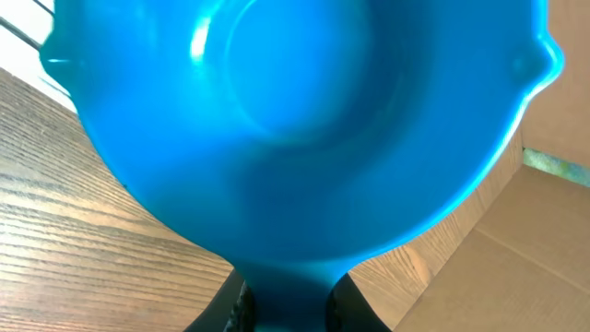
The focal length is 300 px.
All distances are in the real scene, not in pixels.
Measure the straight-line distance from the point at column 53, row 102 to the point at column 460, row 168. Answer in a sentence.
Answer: The distance of the point at column 53, row 102 from the point at column 460, row 168 is about 252 mm.
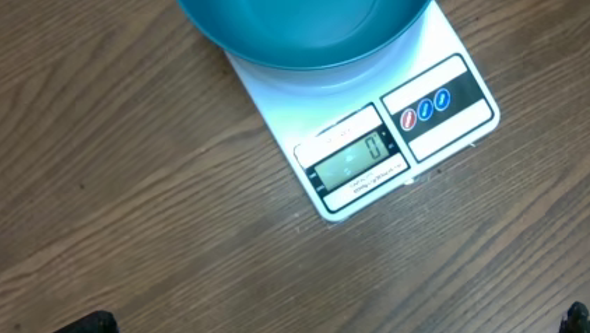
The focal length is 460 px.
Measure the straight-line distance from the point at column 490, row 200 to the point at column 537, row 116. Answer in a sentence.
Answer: The distance of the point at column 490, row 200 from the point at column 537, row 116 is about 75 mm.
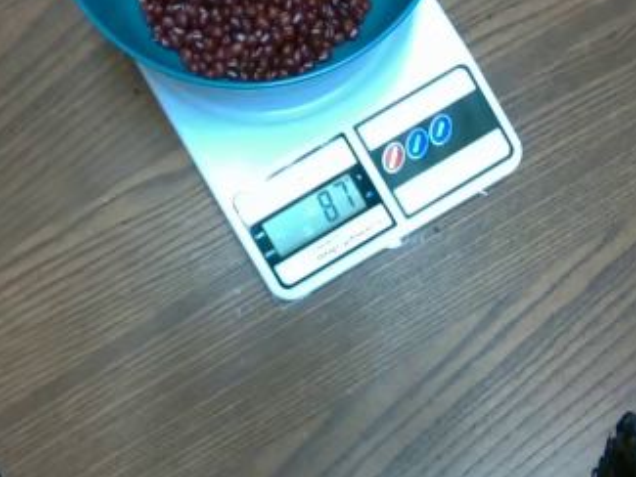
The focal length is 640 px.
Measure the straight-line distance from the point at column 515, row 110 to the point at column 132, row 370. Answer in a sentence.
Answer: The distance of the point at column 515, row 110 from the point at column 132, row 370 is about 254 mm.
